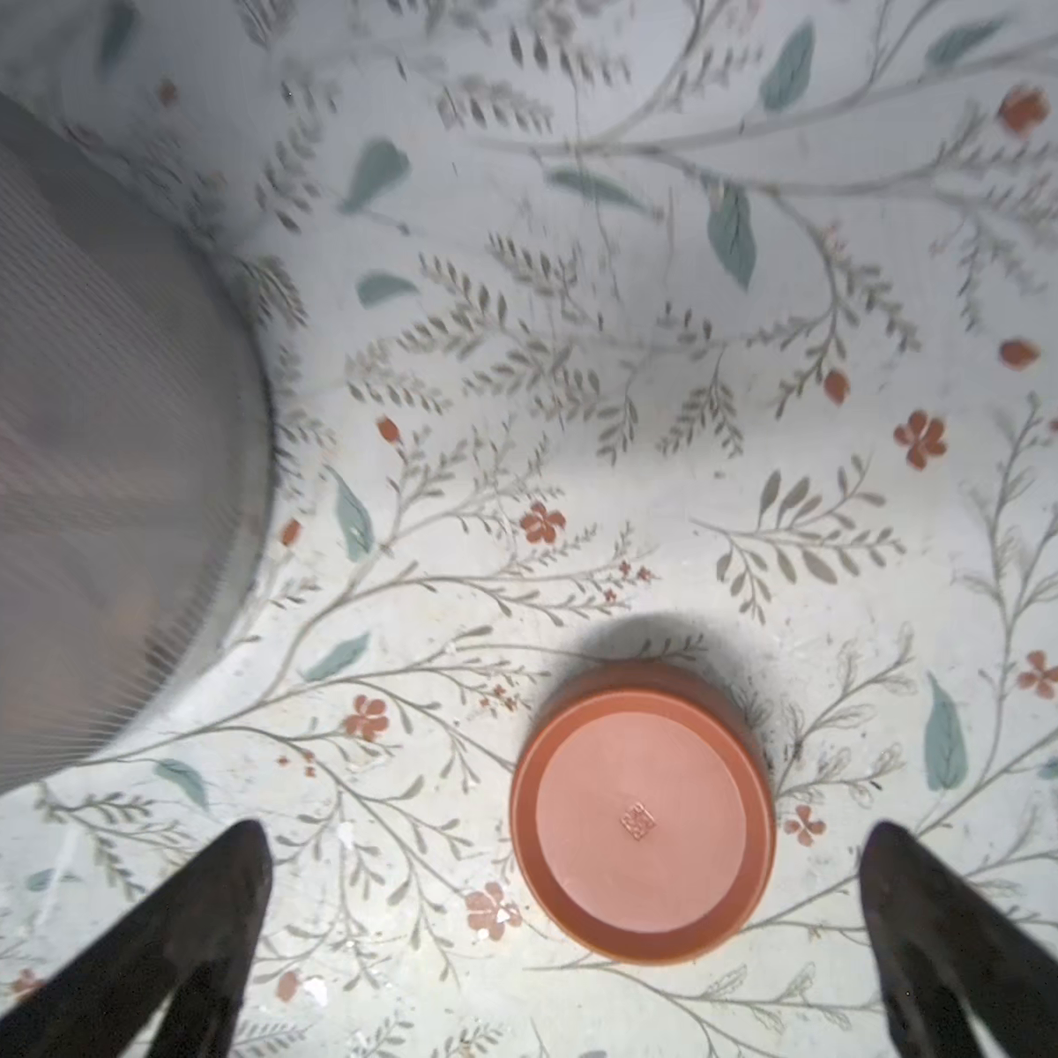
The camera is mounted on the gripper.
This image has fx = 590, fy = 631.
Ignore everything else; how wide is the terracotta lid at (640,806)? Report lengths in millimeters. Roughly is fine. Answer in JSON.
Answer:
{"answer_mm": 80}
